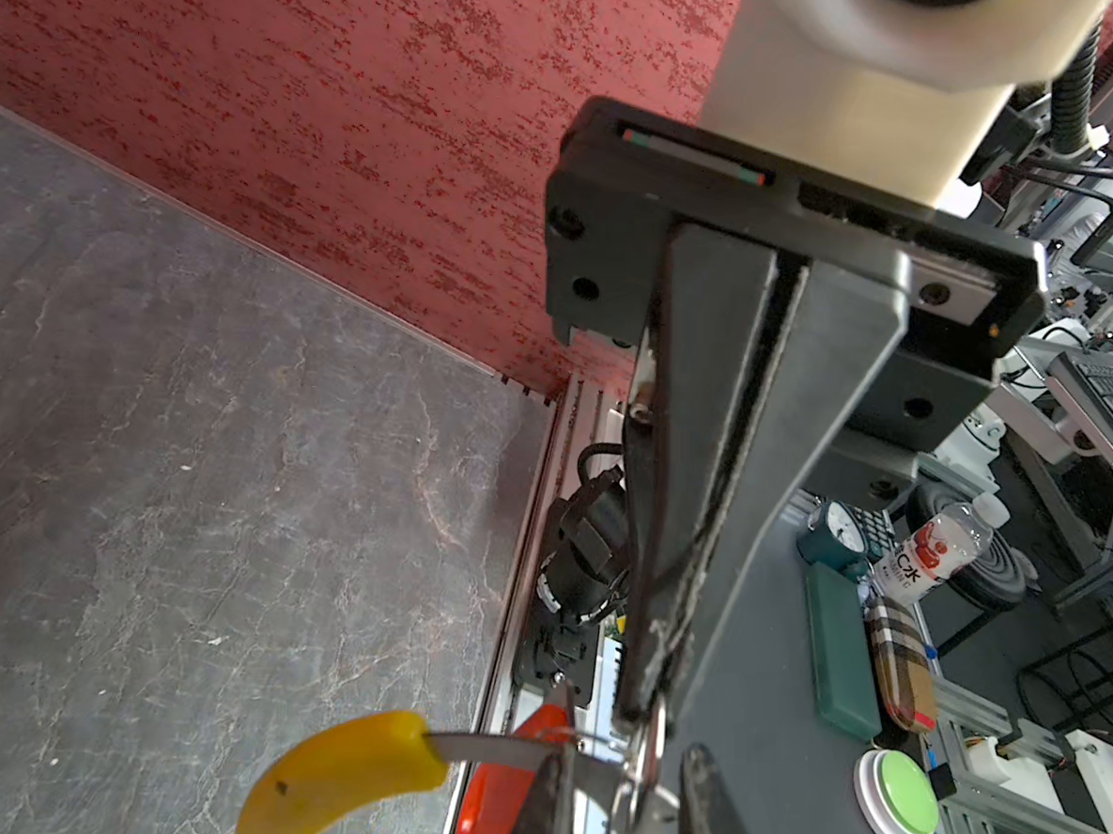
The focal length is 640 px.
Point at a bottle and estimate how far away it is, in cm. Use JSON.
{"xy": [945, 545], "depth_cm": 79.1}
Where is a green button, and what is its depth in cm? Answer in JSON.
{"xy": [907, 791], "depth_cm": 62.8}
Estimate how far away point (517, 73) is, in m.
0.636
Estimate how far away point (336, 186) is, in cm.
71.7
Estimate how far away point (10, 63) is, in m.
0.664
